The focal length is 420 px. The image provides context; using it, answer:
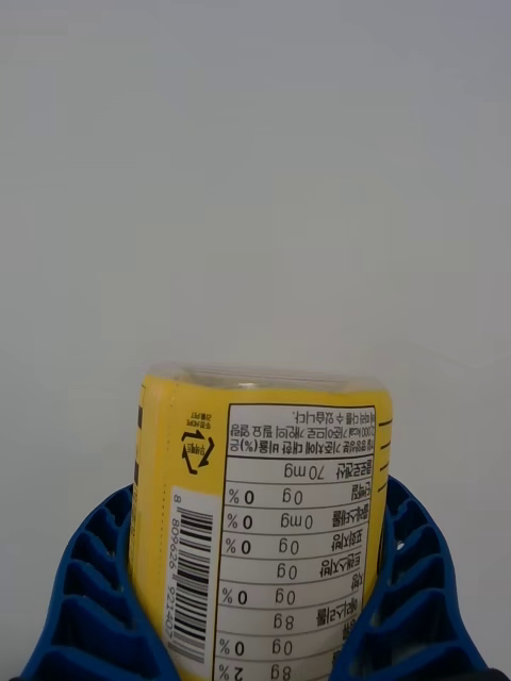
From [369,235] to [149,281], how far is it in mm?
128

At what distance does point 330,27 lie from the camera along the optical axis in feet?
0.765

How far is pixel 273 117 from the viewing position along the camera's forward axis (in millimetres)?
232

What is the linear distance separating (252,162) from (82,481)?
0.219 metres

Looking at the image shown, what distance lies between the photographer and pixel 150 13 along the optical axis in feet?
0.778

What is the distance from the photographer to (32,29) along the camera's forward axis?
242 mm

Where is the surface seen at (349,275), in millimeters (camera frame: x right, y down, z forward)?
(54, -37, 234)

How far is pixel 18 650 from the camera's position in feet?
0.960

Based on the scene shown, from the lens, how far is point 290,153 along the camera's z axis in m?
0.231

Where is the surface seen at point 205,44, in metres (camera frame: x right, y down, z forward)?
(-0.027, -0.169, 0.235)

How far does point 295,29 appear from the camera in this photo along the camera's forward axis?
0.234 meters

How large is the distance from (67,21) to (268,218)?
0.539 ft

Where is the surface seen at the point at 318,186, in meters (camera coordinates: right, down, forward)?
(0.036, -0.086, 0.231)

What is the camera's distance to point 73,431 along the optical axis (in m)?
0.258

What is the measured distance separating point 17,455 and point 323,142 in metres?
0.266

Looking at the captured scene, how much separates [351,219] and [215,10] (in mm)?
144

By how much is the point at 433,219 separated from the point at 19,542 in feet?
1.075

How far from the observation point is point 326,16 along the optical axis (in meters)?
0.233
